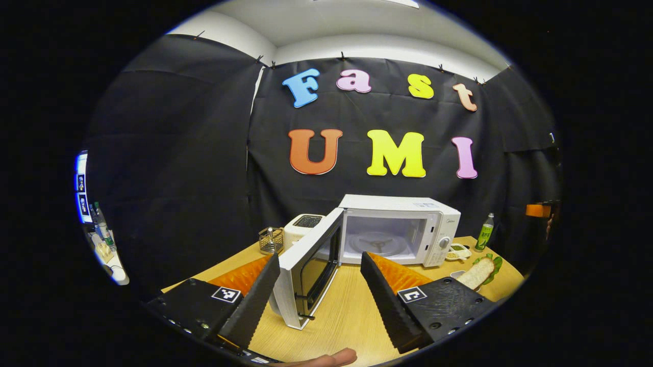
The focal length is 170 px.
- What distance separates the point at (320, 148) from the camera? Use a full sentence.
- In camera coordinates, the point at (320, 148) has a depth of 35.2 in.
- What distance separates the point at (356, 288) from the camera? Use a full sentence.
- In camera coordinates, the point at (356, 288) has a depth of 14.6 in.
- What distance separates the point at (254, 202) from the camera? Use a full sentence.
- In camera coordinates, the point at (254, 202) has a depth of 39.6 in.
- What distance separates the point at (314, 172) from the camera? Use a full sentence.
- In camera coordinates, the point at (314, 172) has a depth of 35.9 in.
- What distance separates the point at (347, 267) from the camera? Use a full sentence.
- In camera coordinates, the point at (347, 267) has a depth of 19.0 in.
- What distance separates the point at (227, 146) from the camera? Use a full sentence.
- In camera coordinates, the point at (227, 146) has a depth of 32.0 in.
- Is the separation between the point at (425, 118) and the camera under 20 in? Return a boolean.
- False
